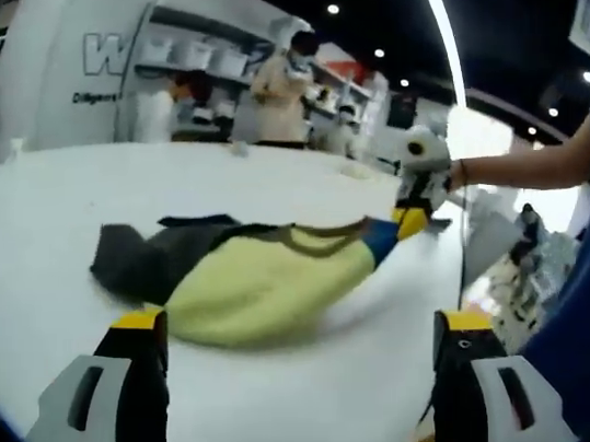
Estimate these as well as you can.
Relative to the camera, the spot at pixel (x=289, y=294) sits at a depth of 0.24 m.
Relative to the camera, the spot at pixel (x=135, y=294) sits at a depth of 0.22 m.
Relative to the camera, the spot at pixel (x=264, y=43) sits at a depth of 2.11 m.
